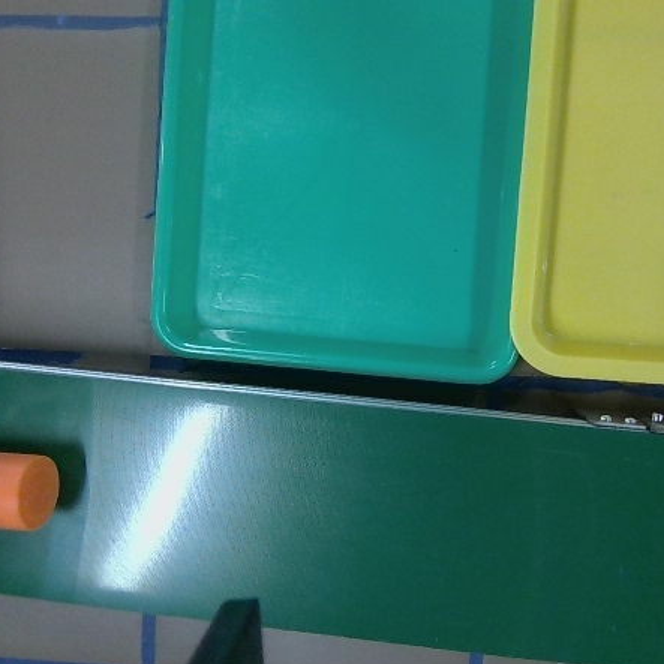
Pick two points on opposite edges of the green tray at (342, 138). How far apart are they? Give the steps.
Physical span ~ 24.2 cm
Edges: (160, 174), (518, 192)
Apparent span = sqrt((518 - 160)**2 + (192 - 174)**2) = 358 px
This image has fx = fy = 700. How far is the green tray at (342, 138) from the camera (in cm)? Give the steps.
Depth = focal length * physical span / apparent span = 700 * 24.2 / 358 = 47.3 cm
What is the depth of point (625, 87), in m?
0.47
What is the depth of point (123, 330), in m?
0.50
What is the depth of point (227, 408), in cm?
43.1
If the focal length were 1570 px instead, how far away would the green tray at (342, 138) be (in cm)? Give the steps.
Depth = focal length * physical span / apparent span = 1570 * 24.2 / 358 = 106.1 cm
